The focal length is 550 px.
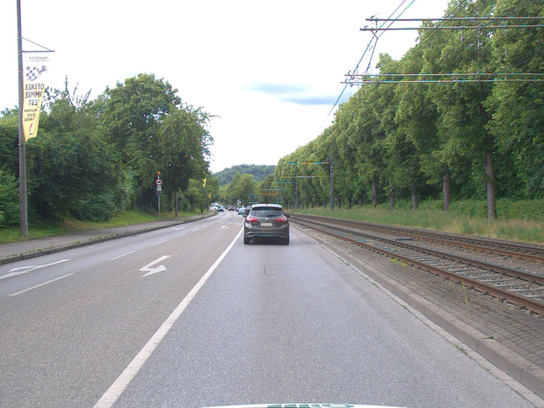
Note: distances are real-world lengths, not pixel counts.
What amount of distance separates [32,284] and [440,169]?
34.8 metres

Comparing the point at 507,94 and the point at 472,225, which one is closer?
the point at 507,94

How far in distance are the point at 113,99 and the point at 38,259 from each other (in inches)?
1838

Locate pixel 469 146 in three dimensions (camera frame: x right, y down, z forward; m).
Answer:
(12.01, -3.32, 33.21)

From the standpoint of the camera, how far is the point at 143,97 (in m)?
58.5

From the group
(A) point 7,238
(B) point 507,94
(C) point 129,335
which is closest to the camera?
(C) point 129,335

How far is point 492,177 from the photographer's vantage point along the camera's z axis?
32.7 m

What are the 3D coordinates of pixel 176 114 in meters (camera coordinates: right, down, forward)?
(-10.53, -9.44, 60.55)

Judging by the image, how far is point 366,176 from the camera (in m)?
61.9

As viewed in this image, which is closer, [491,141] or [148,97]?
[491,141]

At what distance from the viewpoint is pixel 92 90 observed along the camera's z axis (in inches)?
1277

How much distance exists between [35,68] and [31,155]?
463cm

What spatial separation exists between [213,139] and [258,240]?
3985cm

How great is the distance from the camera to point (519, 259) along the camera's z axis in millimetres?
15080

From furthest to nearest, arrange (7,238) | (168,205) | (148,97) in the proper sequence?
(168,205) → (148,97) → (7,238)

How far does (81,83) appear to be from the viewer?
3141cm

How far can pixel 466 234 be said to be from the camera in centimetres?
2594

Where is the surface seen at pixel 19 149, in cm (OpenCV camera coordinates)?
(-1223, -251, 2682)

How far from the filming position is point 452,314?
7.07m

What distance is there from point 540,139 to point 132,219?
32.4 metres

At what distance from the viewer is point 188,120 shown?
54929mm

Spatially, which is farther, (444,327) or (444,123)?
(444,123)

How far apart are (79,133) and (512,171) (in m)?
24.4
